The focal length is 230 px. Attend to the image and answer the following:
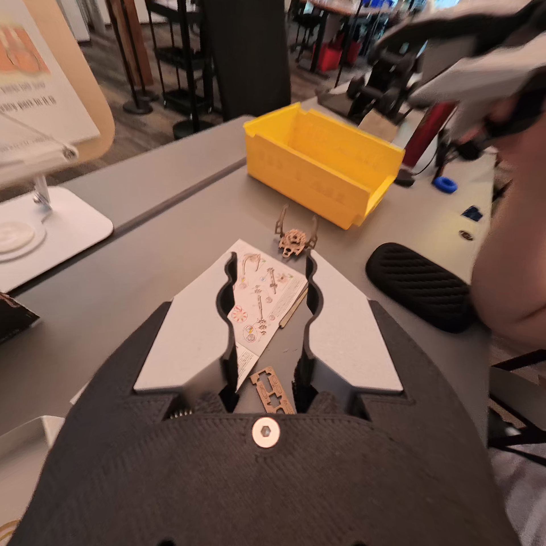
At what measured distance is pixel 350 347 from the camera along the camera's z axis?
0.241ft

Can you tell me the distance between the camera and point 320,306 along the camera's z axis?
91 millimetres

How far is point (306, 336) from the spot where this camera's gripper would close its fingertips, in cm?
8.4

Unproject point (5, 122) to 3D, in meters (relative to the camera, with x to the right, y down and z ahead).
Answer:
(-0.260, -0.147, 0.223)

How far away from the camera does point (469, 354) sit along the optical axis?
1.143 feet

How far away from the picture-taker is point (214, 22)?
0.68m

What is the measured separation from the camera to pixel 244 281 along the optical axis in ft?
1.18

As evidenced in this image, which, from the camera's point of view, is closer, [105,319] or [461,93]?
[461,93]

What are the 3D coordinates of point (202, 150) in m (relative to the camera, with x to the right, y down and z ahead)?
(-0.172, -0.299, 0.562)

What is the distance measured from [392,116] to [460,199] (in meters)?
0.55

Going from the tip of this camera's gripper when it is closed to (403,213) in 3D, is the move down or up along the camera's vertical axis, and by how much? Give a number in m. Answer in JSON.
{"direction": "up", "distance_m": 0.125}

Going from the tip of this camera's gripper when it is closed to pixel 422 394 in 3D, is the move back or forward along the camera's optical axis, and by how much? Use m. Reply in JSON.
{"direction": "back", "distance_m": 0.092}

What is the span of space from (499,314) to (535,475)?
21.1 centimetres

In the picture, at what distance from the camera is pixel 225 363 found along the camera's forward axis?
71 millimetres

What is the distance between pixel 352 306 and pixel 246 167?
0.54m

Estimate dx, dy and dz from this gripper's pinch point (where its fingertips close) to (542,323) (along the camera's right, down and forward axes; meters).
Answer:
(0.358, 0.081, 0.151)

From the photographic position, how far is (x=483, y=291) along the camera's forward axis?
341mm

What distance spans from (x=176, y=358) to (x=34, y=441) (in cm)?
27.6

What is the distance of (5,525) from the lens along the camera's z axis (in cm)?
18.6

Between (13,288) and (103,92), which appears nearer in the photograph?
(13,288)

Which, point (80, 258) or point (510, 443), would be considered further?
point (510, 443)

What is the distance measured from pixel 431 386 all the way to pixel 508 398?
1.885 ft

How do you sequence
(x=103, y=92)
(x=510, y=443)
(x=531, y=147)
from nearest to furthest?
(x=531, y=147), (x=510, y=443), (x=103, y=92)

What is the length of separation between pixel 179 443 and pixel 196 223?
0.41 metres

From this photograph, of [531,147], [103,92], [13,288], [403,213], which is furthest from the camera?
[103,92]

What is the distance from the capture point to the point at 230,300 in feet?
0.35

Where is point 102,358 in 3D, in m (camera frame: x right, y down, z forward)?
(-0.199, 0.100, 0.267)
